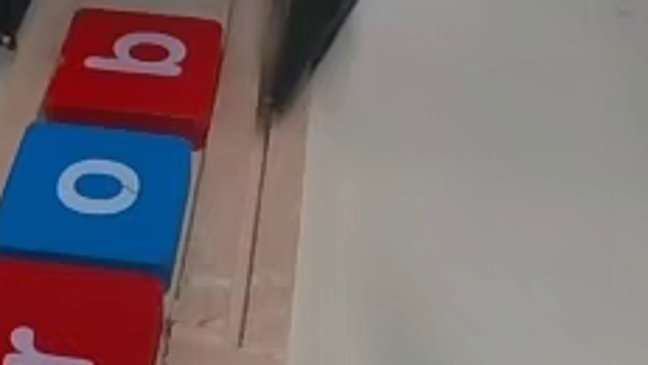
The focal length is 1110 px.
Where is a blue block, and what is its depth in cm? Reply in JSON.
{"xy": [93, 195], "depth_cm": 19.1}
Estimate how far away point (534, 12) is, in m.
0.256
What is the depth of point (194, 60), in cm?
22.1
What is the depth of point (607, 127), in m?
0.228
